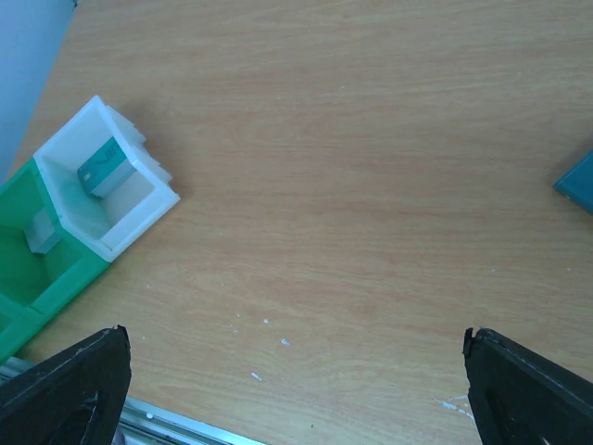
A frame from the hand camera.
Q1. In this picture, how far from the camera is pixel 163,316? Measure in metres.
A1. 0.429

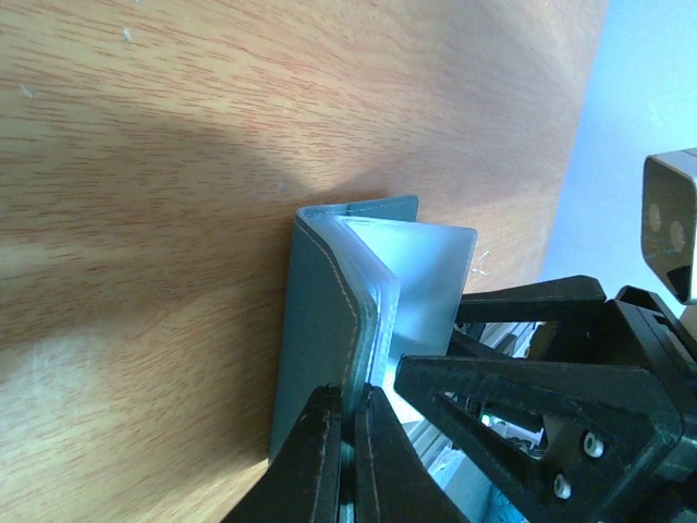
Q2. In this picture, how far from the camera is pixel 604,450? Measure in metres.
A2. 0.129

